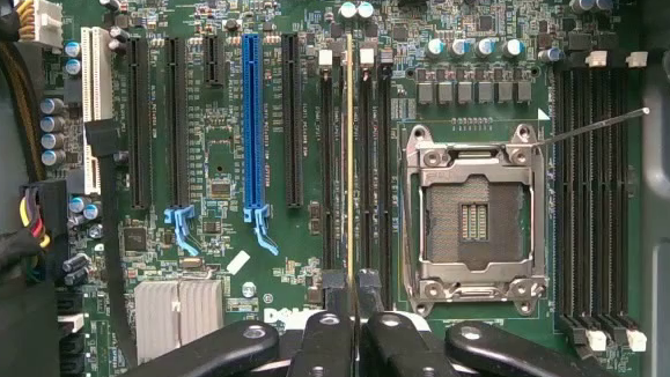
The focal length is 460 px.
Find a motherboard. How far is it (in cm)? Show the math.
Location: (335, 109)
Edge pixels: (47, 163), (639, 154)
Span in pixels = sqrt((639 - 47)^2 + (163 - 154)^2) = 592 px
Physical span: about 31.5 cm
Distance = focal length * physical span / span in pixels = 460 * 31.5 / 592 = 24.5 cm
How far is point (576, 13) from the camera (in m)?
0.24
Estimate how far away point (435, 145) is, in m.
0.24
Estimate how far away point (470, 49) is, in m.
0.24
